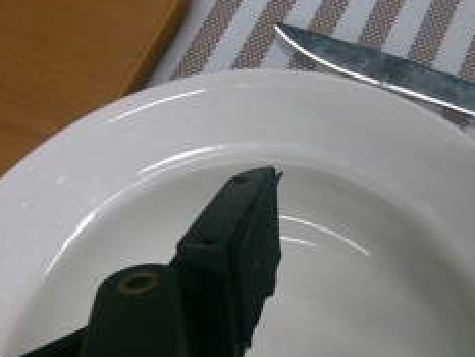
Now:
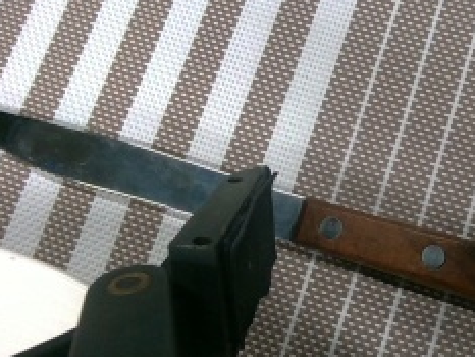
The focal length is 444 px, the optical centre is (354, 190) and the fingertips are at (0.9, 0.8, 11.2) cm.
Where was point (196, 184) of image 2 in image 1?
[458, 90]
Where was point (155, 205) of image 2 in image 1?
[427, 99]
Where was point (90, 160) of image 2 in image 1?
[367, 64]
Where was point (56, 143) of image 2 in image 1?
[341, 51]
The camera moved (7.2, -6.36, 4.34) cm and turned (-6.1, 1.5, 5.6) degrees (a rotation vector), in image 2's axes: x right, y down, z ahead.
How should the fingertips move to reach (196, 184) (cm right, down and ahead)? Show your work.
In image 1: (458, 90)
Lens distortion: small
Without the rotation = (458, 90) rotated by (6.1, -1.5, -5.6) degrees = (436, 30)
Shift in x = 436 - 196 = 240 px
Pixels from centre = 436 - 354 = 82 px
Depth = (focal length * move right - pixels from centre * move ahead) / shift = (444 * 7.2 - 82 * 4.34) / 240 = (3196.8 - 355.88) / 240 = 2840.92 / 240 = 11.8 cm
Right of the camera = (x - centre x) * depth / focal length = (196 - 354) * 11.8 / 444 = -4.2 cm
Down from the camera = (y - centre y) * depth / focal length = (184 - 190) * 11.8 / 444 = -0.2 cm
From the fingertips = (right, down, depth) - fingertips = (-4.2, -0.2, 11.8) - (0.9, 0.8, 11.2) = (-5.1, -1.0, 0.6) cm
Between the fingers? no
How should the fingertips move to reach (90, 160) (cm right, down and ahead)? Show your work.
In image 1: (367, 64)
Lens distortion: small
Without the rotation = (367, 64) rotated by (6.1, -1.5, -5.6) degrees = (340, 11)
Shift in x = 340 - 90 = 250 px
Pixels from centre = 340 - 354 = -14 px
Depth = (focal length * move right - pixels from centre * move ahead) / shift = (444 * 7.2 - (-14) * 4.34) / 250 = (3196.8 - (-60.76)) / 250 = 3257.56 / 250 = 13.0 cm
Right of the camera = (x - centre x) * depth / focal length = (90 - 354) * 13.0 / 444 = -7.7 cm
Down from the camera = (y - centre y) * depth / focal length = (160 - 190) * 13.0 / 444 = -0.9 cm
From the fingertips = (right, down, depth) - fingertips = (-7.7, -0.9, 13.0) - (0.9, 0.8, 11.2) = (-8.6, -1.7, 1.8) cm
Between the fingers? no
